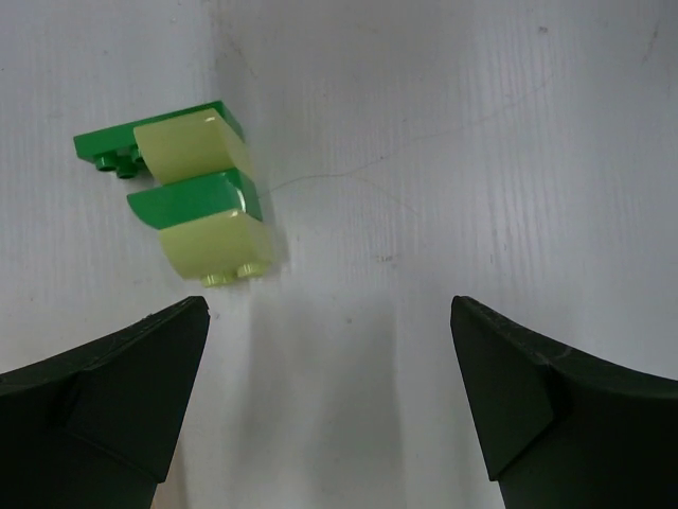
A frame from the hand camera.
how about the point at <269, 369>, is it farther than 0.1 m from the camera Yes.
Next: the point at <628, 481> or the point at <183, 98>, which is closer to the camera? The point at <628, 481>, I think.
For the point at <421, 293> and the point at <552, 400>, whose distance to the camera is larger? The point at <421, 293>.
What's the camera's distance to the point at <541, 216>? About 0.196 m from the camera.
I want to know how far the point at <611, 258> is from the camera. Looks like 0.196 m.
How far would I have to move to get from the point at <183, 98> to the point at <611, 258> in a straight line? Approximately 0.218 m.
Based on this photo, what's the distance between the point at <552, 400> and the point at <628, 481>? 0.018 m or so.
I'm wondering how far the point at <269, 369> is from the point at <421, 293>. Looks like 0.080 m.
